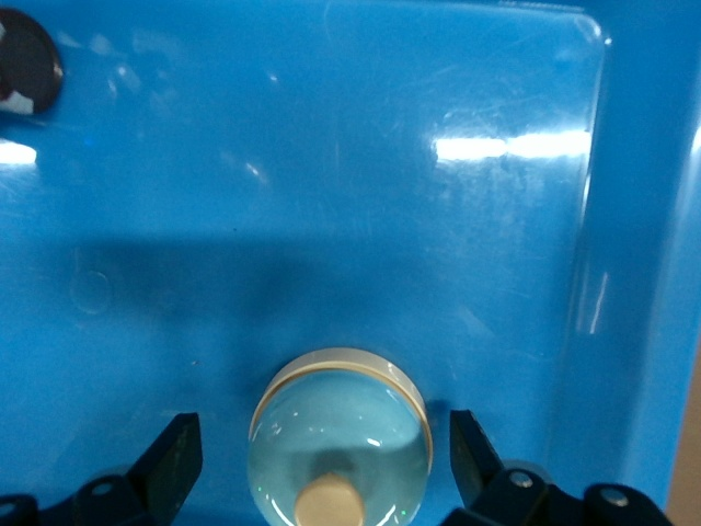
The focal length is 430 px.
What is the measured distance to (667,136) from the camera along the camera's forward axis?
0.116 metres

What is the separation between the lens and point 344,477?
0.400 feet

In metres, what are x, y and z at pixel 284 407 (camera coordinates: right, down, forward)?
(-0.022, 0.045, 0.134)

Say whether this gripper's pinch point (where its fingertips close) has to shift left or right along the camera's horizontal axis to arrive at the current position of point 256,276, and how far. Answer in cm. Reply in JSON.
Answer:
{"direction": "left", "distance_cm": 2.4}

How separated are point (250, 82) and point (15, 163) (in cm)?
9.2

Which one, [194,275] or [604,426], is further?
[194,275]

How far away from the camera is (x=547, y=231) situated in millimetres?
143

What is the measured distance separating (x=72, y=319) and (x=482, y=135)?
0.164 meters

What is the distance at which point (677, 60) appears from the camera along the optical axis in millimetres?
113

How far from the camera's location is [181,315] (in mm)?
157

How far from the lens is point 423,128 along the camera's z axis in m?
0.141

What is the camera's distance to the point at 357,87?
141 millimetres

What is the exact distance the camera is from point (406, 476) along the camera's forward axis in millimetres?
128

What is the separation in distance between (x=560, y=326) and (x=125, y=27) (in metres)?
0.181

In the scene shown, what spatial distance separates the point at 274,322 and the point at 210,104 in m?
0.079

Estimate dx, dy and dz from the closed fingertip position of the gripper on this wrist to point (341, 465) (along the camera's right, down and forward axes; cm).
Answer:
(0.7, -0.2, -4.2)

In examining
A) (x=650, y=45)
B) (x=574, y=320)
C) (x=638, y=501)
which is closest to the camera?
(x=638, y=501)

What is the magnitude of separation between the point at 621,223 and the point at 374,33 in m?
0.099

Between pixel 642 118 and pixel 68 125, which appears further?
pixel 68 125

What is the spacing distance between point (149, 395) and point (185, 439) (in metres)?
0.037

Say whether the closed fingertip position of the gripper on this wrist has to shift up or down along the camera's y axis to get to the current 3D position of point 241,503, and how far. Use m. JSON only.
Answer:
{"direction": "down", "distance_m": 0.035}

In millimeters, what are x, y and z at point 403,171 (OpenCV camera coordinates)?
(17, -32, 144)

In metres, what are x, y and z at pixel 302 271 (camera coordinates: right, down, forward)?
(-0.018, 0.002, 0.151)

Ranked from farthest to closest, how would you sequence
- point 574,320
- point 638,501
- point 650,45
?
point 574,320 > point 650,45 > point 638,501

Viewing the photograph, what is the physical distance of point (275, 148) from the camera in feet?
0.478

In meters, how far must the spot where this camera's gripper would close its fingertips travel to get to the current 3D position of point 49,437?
0.110

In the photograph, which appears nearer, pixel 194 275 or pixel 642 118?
pixel 642 118
